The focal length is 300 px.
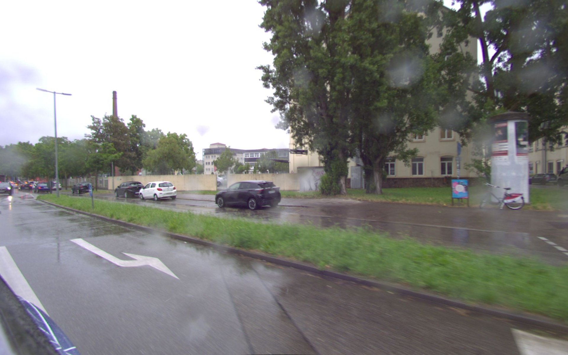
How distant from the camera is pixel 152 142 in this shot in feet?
201

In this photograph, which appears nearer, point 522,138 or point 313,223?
point 522,138

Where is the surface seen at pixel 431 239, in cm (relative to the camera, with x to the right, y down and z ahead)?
(1612, 645, 3128)

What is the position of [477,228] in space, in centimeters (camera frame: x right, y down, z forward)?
(616, 157, 917)

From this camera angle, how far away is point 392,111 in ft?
61.3

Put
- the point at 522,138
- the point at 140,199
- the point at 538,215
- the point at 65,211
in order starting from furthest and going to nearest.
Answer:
the point at 140,199, the point at 65,211, the point at 522,138, the point at 538,215

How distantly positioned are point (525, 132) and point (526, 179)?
2.00m

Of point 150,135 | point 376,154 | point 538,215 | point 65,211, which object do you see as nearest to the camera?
point 538,215

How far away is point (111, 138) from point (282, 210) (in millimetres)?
44736

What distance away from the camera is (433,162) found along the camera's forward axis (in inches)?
1241

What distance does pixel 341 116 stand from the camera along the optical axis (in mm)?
17148

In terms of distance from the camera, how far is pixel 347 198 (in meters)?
17.9

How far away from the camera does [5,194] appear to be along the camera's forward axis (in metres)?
34.9

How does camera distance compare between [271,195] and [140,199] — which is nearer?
[271,195]

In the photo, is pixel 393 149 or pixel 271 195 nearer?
pixel 271 195

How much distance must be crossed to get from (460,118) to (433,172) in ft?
34.8

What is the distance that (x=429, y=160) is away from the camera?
104 feet

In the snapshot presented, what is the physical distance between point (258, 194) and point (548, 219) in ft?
37.4

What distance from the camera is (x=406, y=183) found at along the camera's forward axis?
32.1 meters

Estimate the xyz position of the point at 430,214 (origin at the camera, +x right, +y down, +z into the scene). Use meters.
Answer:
(6.12, 1.48, 11.95)

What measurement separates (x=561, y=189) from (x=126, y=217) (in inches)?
1100

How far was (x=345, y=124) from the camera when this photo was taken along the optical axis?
1809cm

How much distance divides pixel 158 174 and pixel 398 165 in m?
29.8
